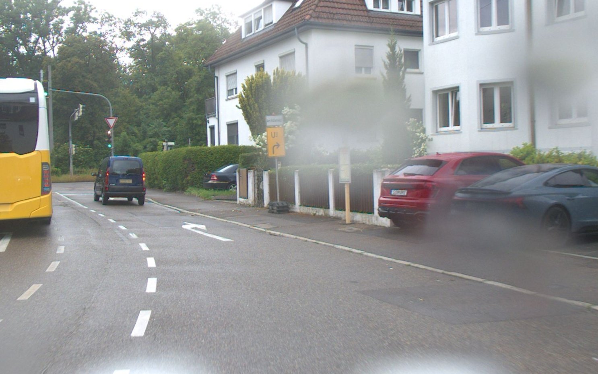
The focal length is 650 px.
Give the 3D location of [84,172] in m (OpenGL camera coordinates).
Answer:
(-19.20, 1.26, -57.48)

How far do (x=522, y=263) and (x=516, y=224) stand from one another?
110cm

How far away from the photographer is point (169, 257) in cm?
1104

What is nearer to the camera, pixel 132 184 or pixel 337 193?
pixel 337 193

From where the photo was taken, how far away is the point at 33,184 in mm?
13838

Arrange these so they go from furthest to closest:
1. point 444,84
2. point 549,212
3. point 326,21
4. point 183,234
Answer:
point 326,21
point 444,84
point 183,234
point 549,212

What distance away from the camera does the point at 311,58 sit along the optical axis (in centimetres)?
3058

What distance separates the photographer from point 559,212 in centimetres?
1138

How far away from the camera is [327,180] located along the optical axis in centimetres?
1839

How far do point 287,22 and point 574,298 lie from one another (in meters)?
26.8

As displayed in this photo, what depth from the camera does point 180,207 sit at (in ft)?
79.3

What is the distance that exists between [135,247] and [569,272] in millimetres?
7455

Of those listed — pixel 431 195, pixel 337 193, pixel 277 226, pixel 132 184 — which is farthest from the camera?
pixel 132 184

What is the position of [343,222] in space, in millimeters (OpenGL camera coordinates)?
(1121, -867, -16616)

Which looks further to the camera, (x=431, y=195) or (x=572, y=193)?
(x=431, y=195)

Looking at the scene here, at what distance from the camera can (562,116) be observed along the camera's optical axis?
21186 millimetres

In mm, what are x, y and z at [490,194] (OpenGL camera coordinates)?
(3338, -121, -11474)

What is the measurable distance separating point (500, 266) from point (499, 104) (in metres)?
13.1

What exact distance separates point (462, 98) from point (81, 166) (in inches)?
1993

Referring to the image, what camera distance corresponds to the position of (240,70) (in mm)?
37807

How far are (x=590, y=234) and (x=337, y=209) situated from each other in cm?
722

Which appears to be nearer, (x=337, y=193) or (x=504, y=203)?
(x=504, y=203)

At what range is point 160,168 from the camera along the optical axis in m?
34.2
